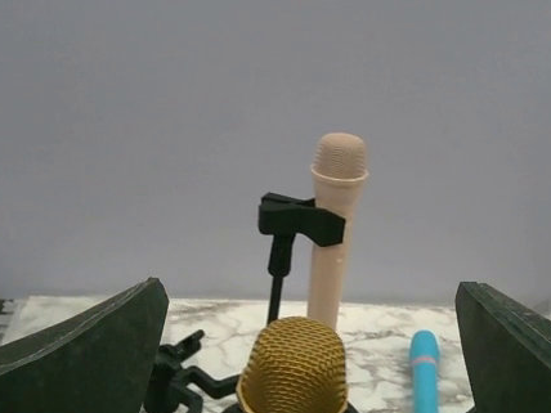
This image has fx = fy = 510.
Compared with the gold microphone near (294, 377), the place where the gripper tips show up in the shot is higher.
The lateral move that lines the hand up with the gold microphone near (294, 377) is 10 mm to the left.
